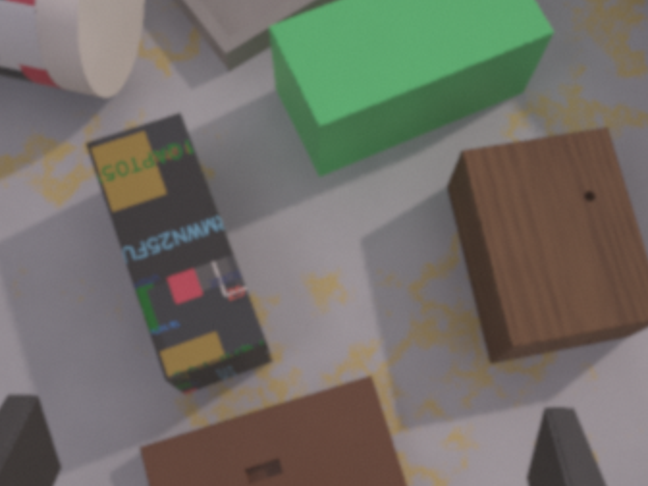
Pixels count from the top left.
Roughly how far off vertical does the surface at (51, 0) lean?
56 deg

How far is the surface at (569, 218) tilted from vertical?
90 deg

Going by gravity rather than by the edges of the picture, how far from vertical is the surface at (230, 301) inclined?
90 deg

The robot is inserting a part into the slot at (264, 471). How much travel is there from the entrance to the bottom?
0.5 cm

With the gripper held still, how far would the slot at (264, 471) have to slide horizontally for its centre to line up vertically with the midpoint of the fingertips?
1.5 cm

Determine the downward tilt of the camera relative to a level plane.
71 deg

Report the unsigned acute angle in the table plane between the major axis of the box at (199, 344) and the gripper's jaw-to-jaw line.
67 deg

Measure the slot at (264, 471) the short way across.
0.5 cm

